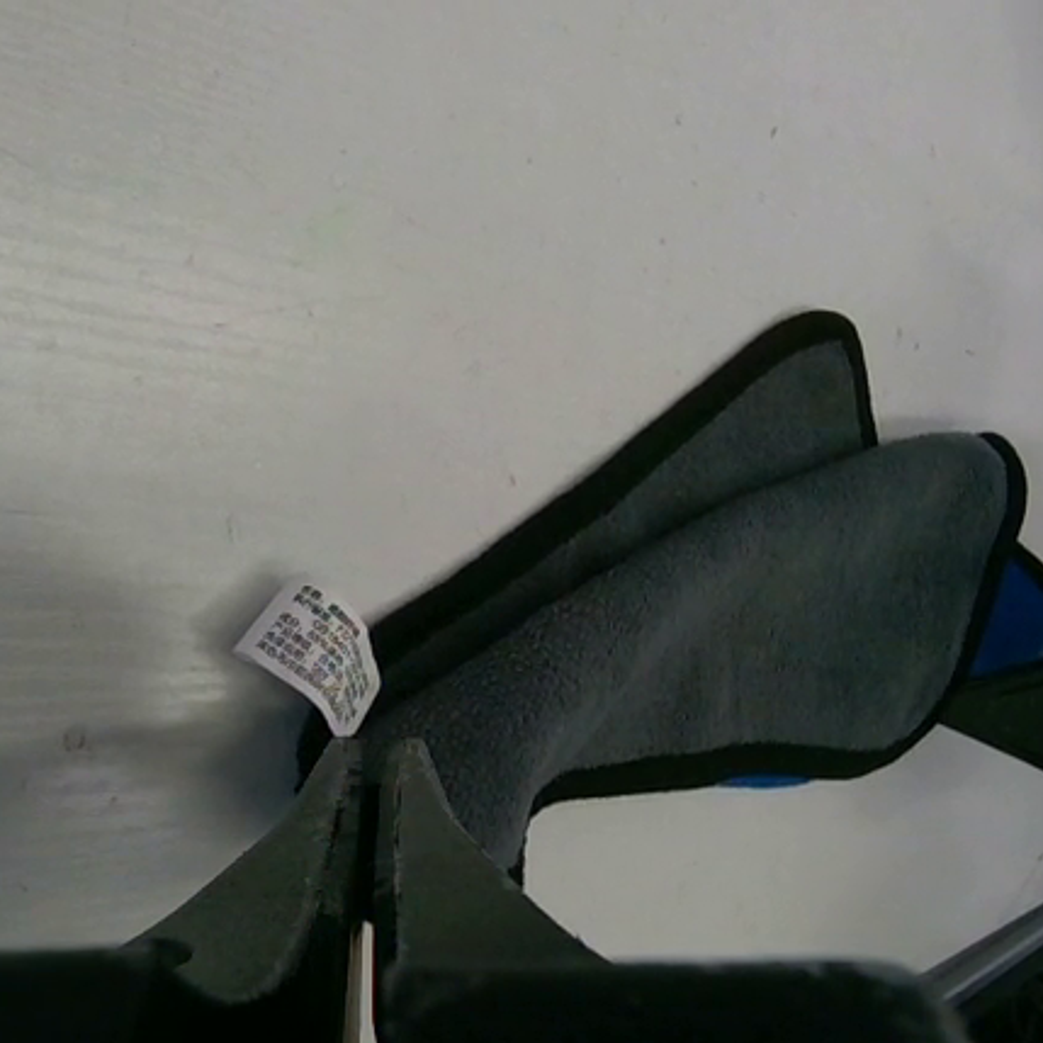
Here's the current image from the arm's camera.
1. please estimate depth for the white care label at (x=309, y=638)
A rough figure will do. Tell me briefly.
The estimated depth of the white care label at (x=309, y=638) from the camera is 7 in.
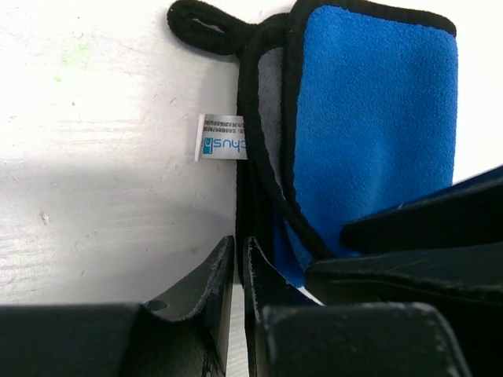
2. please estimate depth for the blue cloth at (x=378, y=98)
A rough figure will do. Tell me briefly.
The estimated depth of the blue cloth at (x=378, y=98) from the camera is 6 in.
